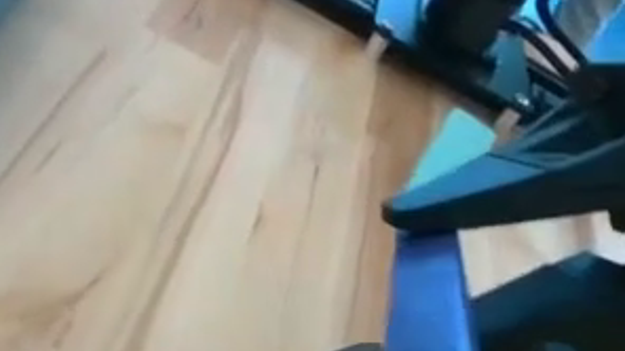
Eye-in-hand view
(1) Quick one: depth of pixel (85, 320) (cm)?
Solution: 24.7 cm.
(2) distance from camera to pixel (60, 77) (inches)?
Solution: 12.8 in.
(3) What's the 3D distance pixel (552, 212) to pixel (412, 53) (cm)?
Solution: 32.8 cm.
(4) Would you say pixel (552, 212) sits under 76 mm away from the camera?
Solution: No.
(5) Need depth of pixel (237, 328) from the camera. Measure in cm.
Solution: 27.1 cm.
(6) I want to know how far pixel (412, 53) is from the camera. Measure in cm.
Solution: 46.2 cm.
